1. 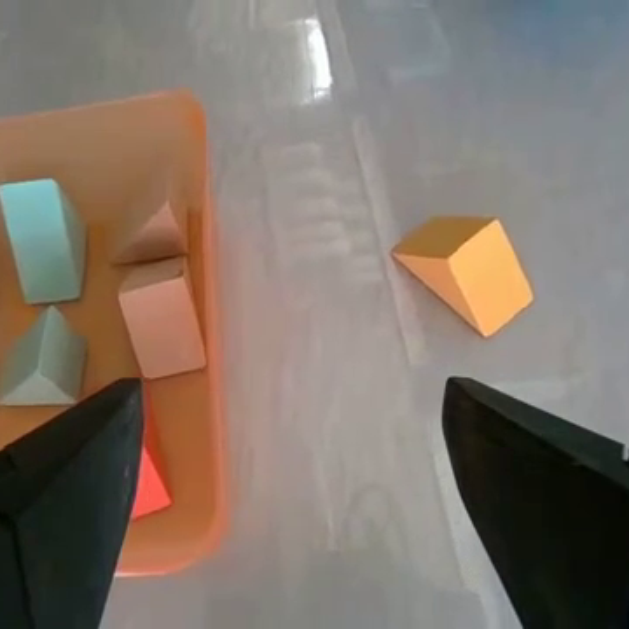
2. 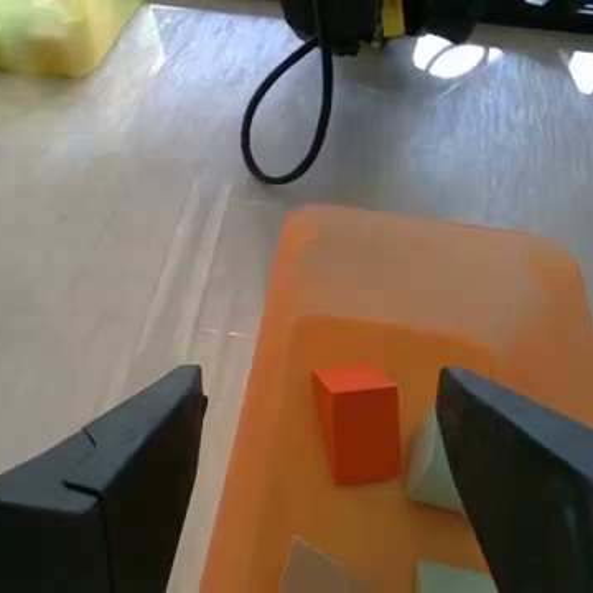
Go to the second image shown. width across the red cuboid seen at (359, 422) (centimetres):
3.2
